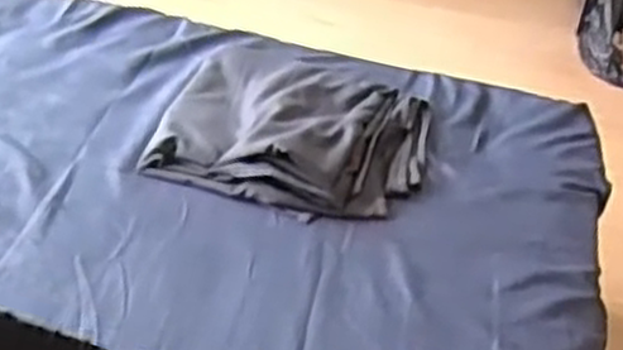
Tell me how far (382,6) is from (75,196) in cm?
132.3

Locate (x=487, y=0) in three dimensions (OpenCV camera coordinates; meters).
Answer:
(0.417, -0.413, 2.223)

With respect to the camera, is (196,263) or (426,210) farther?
(426,210)

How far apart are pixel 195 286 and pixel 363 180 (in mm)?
240

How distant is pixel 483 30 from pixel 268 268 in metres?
1.311

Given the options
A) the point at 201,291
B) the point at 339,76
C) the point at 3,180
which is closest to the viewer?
the point at 201,291

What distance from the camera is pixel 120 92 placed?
119.4 centimetres

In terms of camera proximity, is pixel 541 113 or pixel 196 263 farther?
pixel 541 113

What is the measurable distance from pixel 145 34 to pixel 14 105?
0.813 ft

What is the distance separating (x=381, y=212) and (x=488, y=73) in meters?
1.019

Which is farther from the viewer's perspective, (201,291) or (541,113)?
(541,113)

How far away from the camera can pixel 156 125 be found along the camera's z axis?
1143mm

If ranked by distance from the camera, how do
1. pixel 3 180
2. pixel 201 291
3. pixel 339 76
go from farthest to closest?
pixel 339 76, pixel 3 180, pixel 201 291

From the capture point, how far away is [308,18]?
85.94 inches

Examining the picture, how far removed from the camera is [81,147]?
1.109 meters

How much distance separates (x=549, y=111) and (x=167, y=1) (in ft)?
4.154

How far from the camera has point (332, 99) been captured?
46.13 inches

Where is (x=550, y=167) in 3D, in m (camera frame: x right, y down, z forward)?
(0.292, -0.010, 1.163)

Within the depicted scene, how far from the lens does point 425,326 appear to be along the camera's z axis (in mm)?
922

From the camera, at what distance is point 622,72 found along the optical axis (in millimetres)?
1924

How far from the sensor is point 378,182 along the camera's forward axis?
1083 mm

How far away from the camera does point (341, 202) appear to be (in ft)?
3.417

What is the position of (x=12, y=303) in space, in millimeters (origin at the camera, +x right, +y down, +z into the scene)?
(-284, 121, 911)
